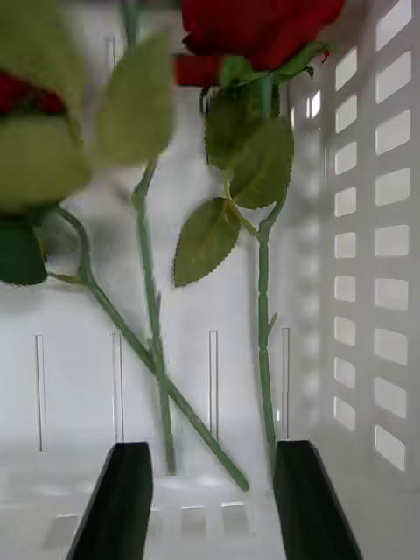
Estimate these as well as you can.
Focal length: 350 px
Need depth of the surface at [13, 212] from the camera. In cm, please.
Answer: 17.3 centimeters.
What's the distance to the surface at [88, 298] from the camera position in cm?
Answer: 21.6 centimeters.
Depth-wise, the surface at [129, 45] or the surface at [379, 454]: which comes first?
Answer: The surface at [379, 454].
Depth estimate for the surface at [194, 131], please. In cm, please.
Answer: 21.7 centimeters.
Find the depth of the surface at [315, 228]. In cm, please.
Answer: 22.5 centimeters.
